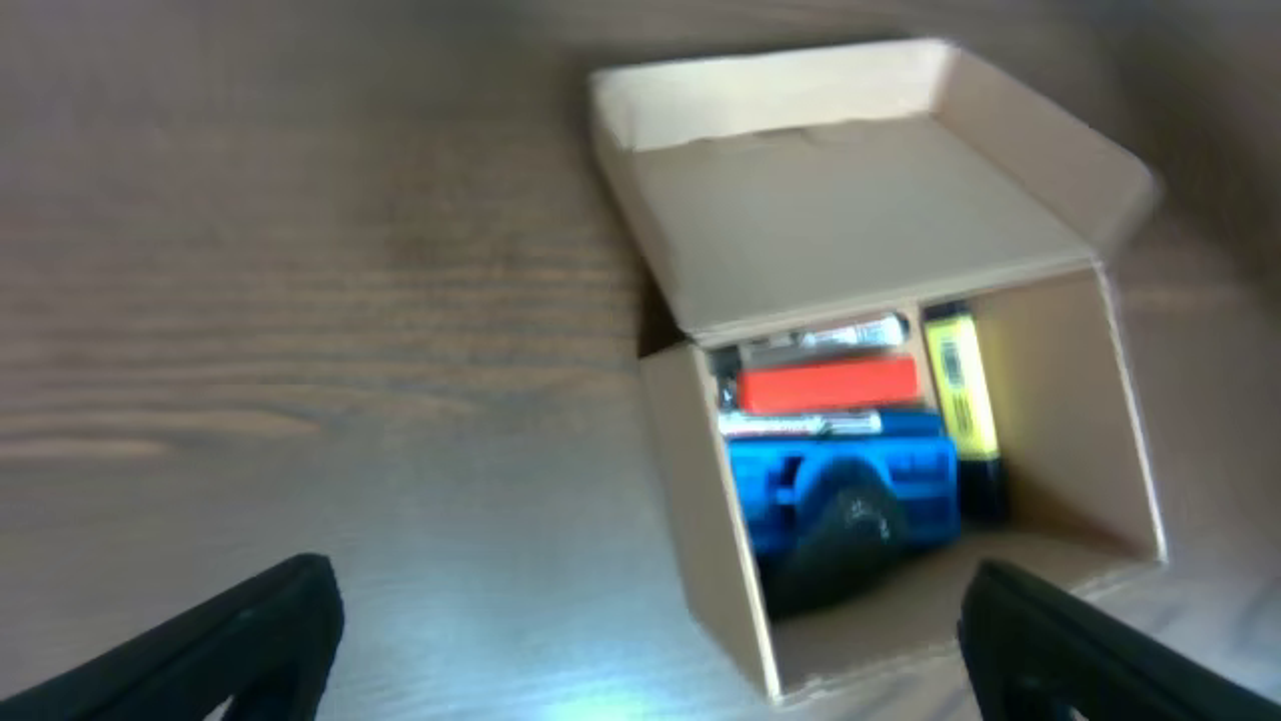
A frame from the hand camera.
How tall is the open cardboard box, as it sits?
0.104 metres.
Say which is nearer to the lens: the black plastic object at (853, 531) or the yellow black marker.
The black plastic object.
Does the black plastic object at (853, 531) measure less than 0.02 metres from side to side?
No.
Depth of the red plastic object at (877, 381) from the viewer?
0.331 metres.
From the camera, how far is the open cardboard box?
0.313 metres.
